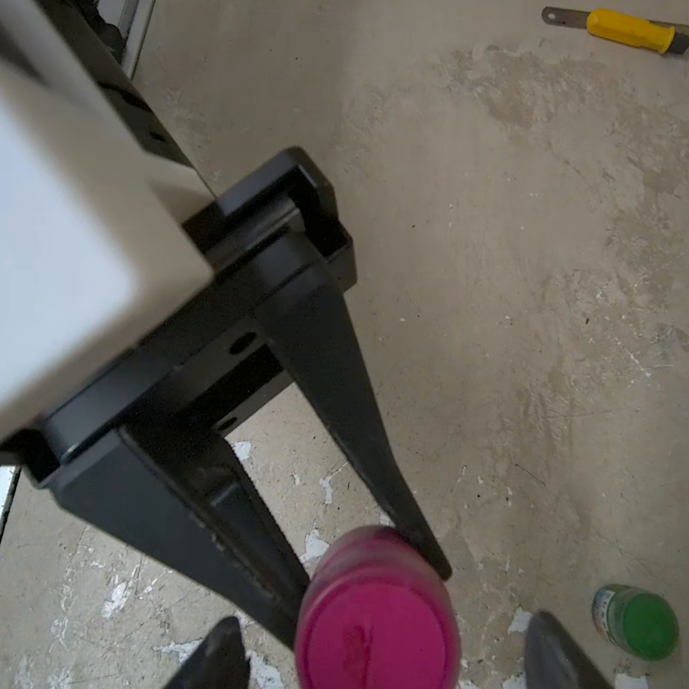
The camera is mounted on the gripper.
Tell me the distance from the camera to the lid @ (378, 655). Use centimetres. Tell me briefly.
9.0 centimeters or so.
How far forward of the tool tip is the small green jar @ (638, 621), along the tool axis, in centimetres? Tell me briefly.
About 11.2 centimeters along the axis.
Figure out whether the small green jar @ (638, 621) lies left or right of the hand. Answer in a sentence.
Pretty sure it's right.
